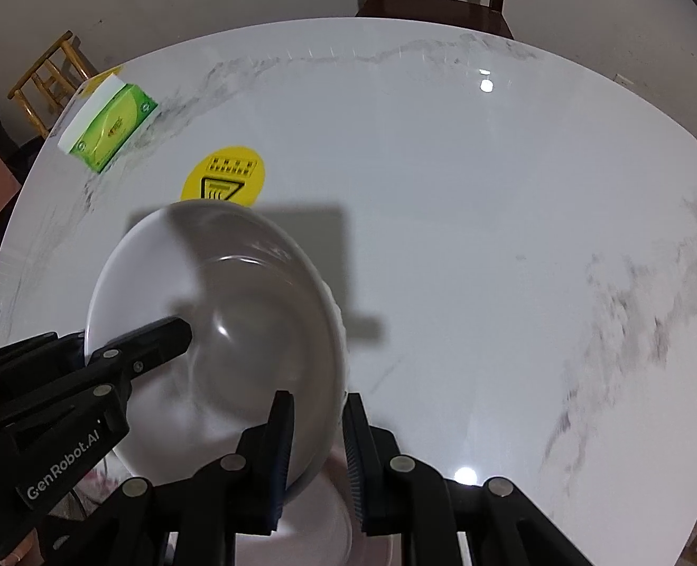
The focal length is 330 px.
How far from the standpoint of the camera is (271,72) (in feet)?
1.131

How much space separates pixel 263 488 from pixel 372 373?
179 mm

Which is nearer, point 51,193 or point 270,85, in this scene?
point 270,85

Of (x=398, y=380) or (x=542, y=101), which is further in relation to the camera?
(x=542, y=101)

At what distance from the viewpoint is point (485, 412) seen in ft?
0.722

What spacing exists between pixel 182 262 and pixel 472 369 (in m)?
0.210

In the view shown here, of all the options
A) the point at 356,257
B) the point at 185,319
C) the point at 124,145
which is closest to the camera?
the point at 185,319

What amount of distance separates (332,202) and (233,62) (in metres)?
0.300

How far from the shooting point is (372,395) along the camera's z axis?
0.770 feet

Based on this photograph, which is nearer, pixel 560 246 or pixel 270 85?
pixel 560 246

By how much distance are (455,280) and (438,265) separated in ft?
0.060

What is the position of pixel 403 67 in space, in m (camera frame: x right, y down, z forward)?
(0.071, -0.255, 0.319)

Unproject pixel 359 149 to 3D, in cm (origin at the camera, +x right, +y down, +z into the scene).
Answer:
(1.2, -12.8, 29.3)

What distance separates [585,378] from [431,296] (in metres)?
0.158

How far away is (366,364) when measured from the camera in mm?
241

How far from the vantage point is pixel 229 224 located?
0.377 feet

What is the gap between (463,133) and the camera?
0.934ft

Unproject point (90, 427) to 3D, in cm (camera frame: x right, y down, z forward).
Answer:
(-7.5, 4.1, 6.5)

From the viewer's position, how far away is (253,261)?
13.5 cm

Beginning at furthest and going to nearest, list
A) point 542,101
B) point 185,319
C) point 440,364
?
point 542,101 > point 440,364 > point 185,319

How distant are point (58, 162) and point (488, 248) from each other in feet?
2.293

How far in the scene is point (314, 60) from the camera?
0.340 meters

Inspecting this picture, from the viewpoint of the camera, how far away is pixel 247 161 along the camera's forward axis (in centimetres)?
30.7
